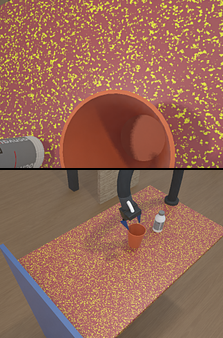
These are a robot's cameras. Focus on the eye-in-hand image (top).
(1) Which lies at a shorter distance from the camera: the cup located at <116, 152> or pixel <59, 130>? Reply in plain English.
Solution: Weighing the cup located at <116, 152> against pixel <59, 130> for camera distance, the nearer is the cup located at <116, 152>.
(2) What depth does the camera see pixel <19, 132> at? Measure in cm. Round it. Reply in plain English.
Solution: Measured from the camera, pixel <19, 132> is 30 centimetres away.
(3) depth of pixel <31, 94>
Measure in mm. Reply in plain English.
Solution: The camera sees pixel <31, 94> at a depth of 303 millimetres.
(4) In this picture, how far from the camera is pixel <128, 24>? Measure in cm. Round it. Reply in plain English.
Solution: Measured from the camera, pixel <128, 24> is 26 centimetres away.
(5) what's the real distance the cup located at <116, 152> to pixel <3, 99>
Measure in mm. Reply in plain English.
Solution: Going straight from the cup located at <116, 152> to pixel <3, 99> covers 227 millimetres.
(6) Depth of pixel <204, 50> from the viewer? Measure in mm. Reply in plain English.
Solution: From the viewpoint of this photo, pixel <204, 50> is 213 millimetres away.
